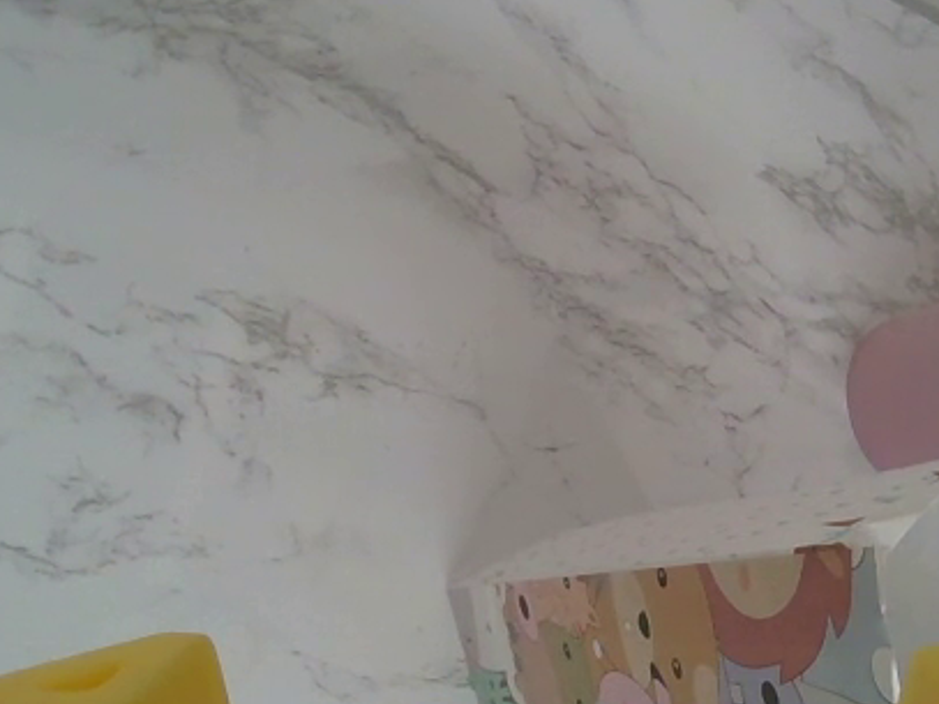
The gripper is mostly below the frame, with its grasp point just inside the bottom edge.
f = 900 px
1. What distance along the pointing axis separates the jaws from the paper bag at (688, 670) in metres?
around 0.084m
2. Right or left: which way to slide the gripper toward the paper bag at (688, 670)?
right
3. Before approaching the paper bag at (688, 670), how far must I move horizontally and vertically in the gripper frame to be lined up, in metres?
right by 0.028m; down by 0.082m
